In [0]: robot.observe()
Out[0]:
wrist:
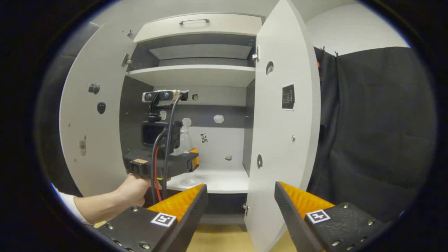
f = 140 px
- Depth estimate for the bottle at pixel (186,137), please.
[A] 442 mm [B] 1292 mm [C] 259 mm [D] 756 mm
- [A] 442 mm
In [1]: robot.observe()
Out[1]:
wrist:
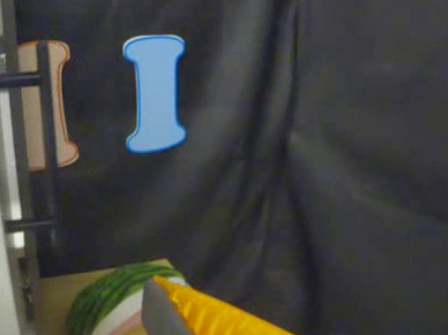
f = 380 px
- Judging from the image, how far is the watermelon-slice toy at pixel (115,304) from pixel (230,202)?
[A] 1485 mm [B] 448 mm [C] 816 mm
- [B] 448 mm
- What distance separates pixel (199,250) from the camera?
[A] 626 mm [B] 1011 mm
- [B] 1011 mm
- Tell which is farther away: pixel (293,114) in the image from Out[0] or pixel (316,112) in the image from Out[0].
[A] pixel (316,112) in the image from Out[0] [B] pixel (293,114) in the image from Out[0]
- [B] pixel (293,114) in the image from Out[0]
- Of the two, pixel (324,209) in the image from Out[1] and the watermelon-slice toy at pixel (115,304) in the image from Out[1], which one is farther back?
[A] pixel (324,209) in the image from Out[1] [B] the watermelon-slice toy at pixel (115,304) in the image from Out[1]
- [A] pixel (324,209) in the image from Out[1]
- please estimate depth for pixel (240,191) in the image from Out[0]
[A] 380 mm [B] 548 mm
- [A] 380 mm
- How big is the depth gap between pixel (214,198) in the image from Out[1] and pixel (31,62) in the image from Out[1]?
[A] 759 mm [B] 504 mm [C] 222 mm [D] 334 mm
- [D] 334 mm
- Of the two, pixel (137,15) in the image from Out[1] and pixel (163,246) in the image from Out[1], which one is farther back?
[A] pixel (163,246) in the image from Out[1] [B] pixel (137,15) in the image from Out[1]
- [A] pixel (163,246) in the image from Out[1]
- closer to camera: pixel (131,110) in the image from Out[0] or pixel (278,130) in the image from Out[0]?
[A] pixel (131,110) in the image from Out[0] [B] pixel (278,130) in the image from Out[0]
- [B] pixel (278,130) in the image from Out[0]
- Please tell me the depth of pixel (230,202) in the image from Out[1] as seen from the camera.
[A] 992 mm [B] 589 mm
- [A] 992 mm
